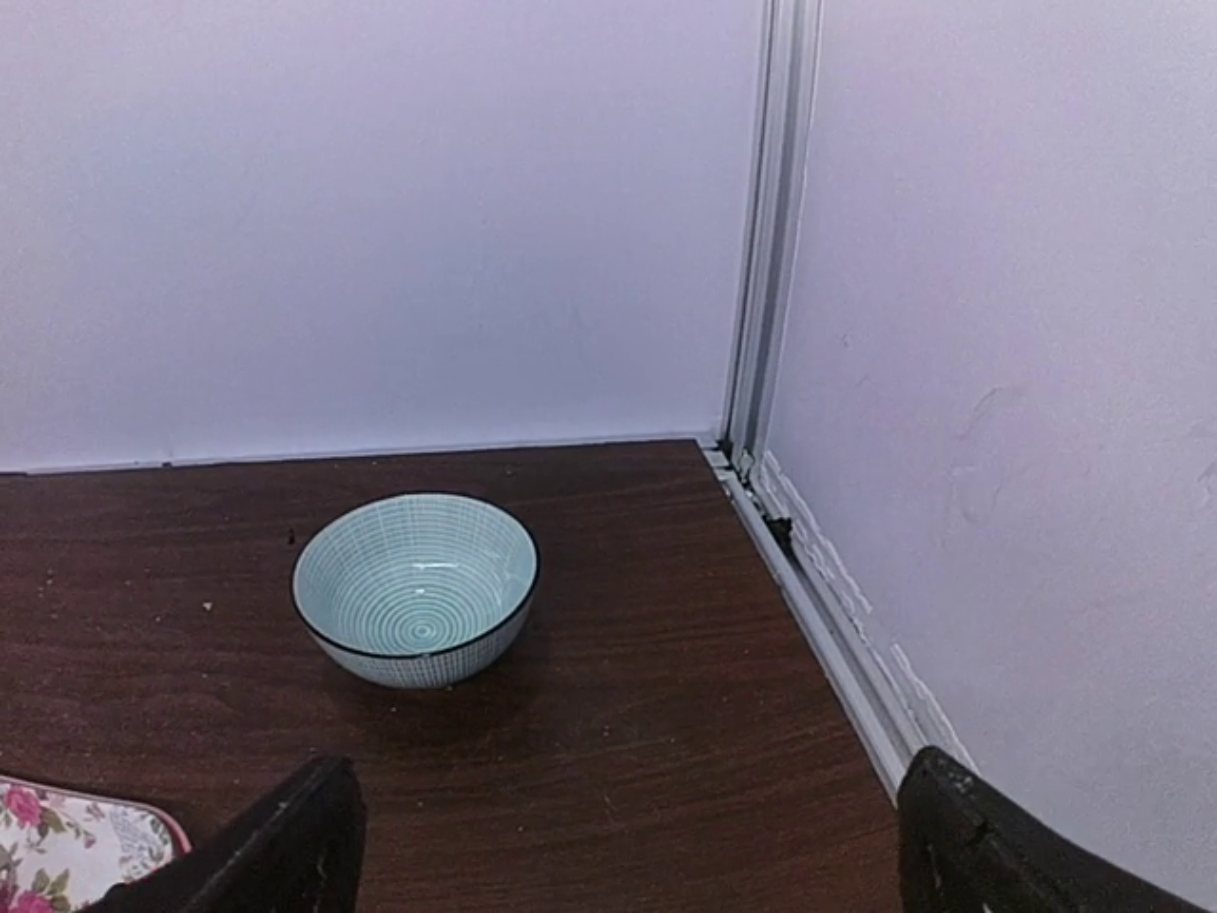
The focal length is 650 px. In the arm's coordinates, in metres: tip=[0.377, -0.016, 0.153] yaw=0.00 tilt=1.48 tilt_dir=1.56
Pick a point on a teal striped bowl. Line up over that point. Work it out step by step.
Teal striped bowl: at (415, 586)
Where the gripper would land: below the image
Offset right in the image ≈ -0.099 m
Offset up in the image ≈ 0.180 m
Image right, in the arm's axes = (cos(yaw), sin(yaw)) = (cos(0.00), sin(0.00)) = (1.000, 0.000)
Image up, in the arm's axes = (-sin(yaw), cos(yaw)) = (0.000, 1.000)
Move = offset right × image right + offset up × image up = -0.099 × (1.000, 0.000) + 0.180 × (0.000, 1.000) = (-0.099, 0.180) m
Goal = tip + move = (0.377, -0.016) + (-0.099, 0.180) = (0.278, 0.164) m
Length of the move = √((-0.099)² + 0.180²) = 0.205 m
Lined up before moving (within 0.02 m)? 0.205 ≥ 0.02, so no
